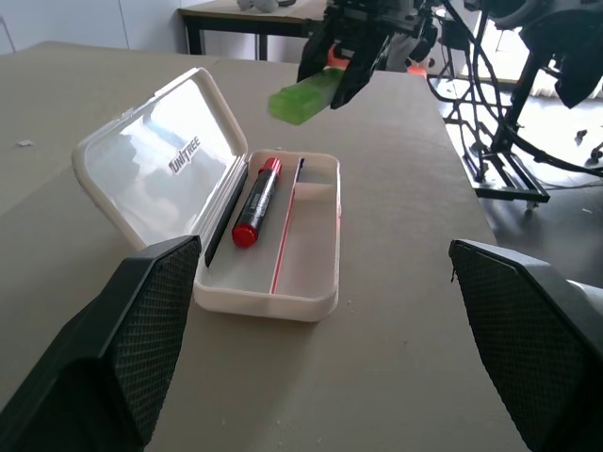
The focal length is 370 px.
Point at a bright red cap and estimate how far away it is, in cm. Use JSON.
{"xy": [243, 234], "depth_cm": 25.9}
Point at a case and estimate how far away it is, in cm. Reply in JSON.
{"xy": [168, 169], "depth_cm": 23.7}
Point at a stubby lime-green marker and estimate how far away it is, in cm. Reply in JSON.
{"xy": [302, 99], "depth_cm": 26.3}
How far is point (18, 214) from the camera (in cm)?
27.5
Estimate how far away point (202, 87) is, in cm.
30.5
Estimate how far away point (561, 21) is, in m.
0.317
